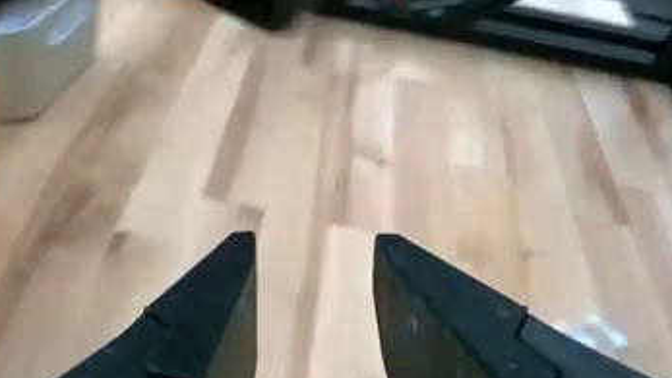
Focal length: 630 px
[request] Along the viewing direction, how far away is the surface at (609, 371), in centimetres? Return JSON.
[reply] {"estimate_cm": 6.7}
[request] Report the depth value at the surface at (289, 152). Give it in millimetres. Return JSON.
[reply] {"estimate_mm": 470}
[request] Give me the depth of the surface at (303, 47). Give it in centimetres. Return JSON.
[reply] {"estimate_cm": 58.0}
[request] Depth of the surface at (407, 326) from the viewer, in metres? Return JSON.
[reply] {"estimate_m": 0.090}
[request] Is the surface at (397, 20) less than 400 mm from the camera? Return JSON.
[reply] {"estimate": false}
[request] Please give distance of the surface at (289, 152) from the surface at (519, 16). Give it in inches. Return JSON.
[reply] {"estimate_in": 13.0}
